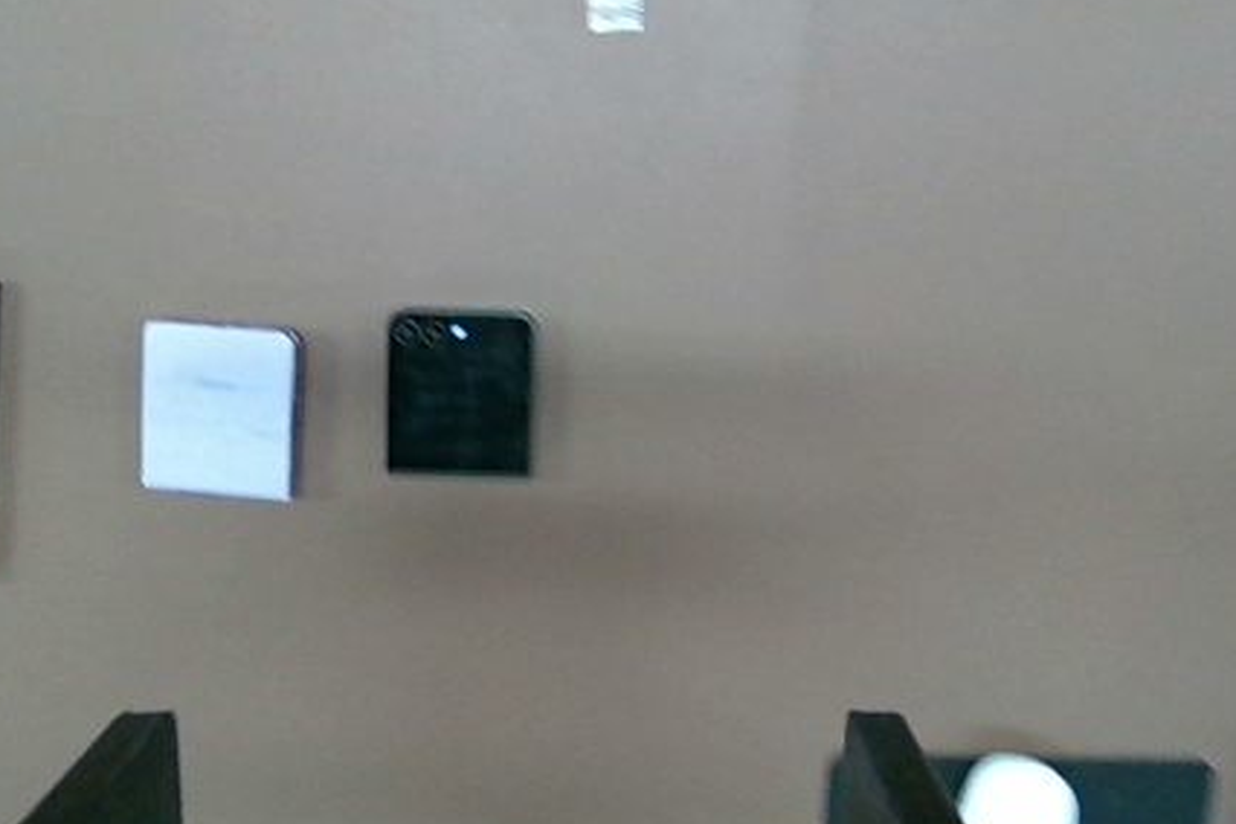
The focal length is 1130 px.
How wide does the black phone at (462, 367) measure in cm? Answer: 7.0
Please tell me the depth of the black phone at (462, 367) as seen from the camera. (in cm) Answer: 55.4
